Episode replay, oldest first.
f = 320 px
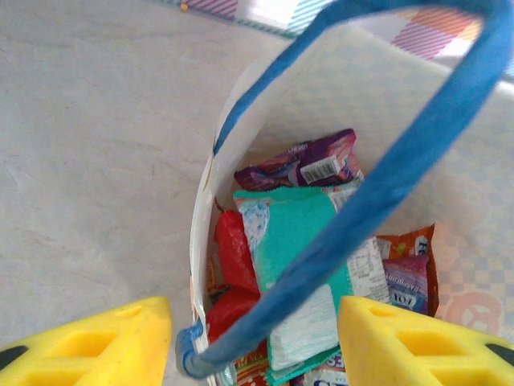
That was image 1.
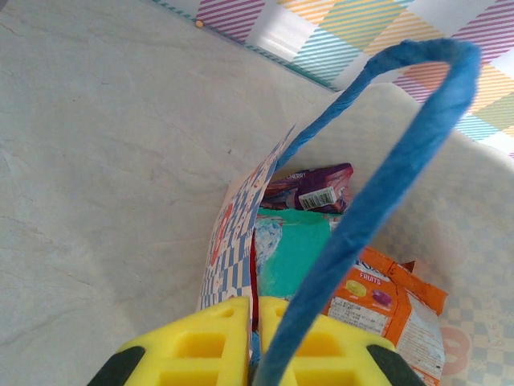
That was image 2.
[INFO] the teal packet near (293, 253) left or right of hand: Right.
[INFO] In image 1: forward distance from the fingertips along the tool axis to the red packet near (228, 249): 140 mm.
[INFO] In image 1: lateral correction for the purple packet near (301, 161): Right.
